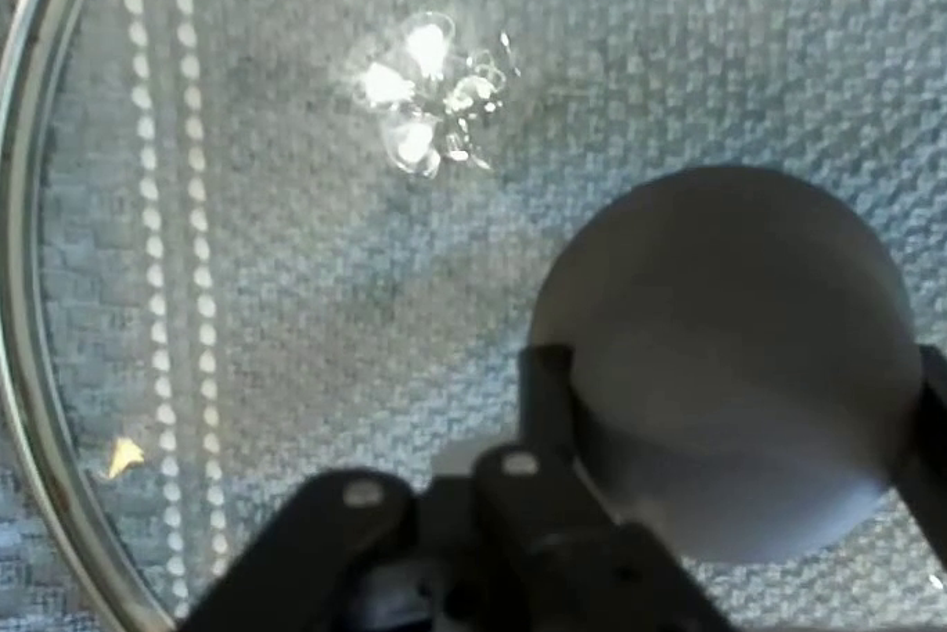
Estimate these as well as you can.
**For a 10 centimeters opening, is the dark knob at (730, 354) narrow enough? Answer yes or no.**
Yes.

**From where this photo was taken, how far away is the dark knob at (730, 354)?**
0.146 meters.

